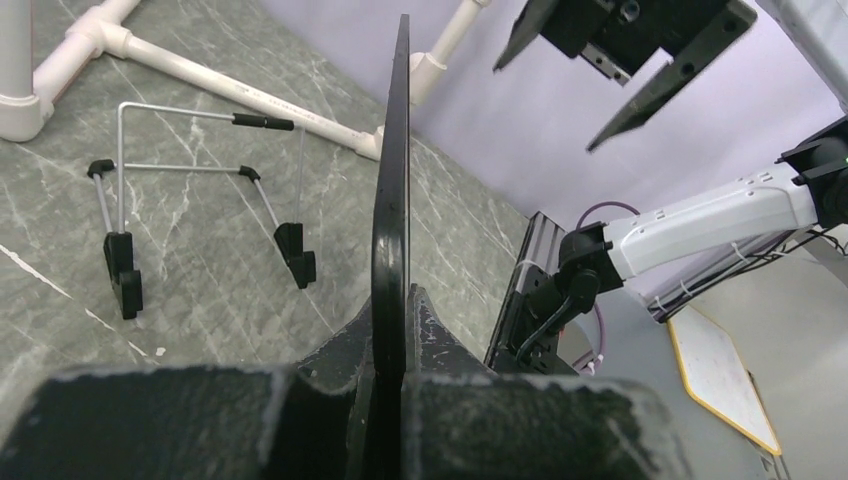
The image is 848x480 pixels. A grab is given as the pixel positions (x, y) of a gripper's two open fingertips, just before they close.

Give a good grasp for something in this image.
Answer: [[94, 283], [148, 276]]

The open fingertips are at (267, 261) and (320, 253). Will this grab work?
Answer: Yes

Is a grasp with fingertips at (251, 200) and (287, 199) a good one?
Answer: No

